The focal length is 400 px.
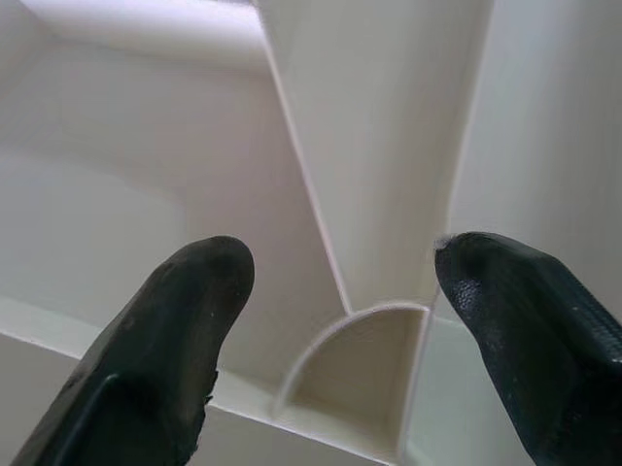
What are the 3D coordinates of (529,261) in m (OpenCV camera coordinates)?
(0.039, 0.005, 0.073)

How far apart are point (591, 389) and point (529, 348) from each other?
0.012 meters

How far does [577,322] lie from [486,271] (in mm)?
23

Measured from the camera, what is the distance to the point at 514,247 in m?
0.081

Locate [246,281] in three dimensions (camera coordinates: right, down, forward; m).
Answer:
(-0.017, 0.012, 0.099)

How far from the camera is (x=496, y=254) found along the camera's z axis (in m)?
0.080

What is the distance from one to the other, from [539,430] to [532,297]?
23 mm

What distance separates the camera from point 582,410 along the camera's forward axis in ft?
0.190

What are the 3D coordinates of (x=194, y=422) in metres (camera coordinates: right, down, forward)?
(-0.023, 0.036, 0.075)

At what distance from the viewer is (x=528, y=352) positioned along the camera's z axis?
6.8 cm

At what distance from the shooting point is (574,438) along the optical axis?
0.060 metres

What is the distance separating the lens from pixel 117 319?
0.070 metres

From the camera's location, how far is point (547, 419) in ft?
0.212

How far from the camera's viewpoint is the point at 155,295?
0.072 metres

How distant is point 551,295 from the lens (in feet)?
0.214
